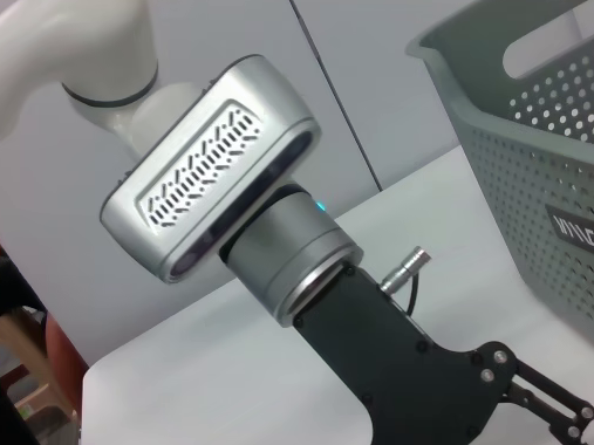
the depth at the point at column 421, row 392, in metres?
Approx. 0.320 metres
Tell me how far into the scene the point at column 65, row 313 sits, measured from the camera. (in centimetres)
Approx. 78.3 centimetres
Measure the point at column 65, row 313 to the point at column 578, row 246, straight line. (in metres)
Approx. 0.586 metres
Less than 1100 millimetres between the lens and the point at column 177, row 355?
Yep
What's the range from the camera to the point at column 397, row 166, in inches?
Approx. 32.4 inches
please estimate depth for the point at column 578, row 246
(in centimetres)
Approx. 36.3 centimetres
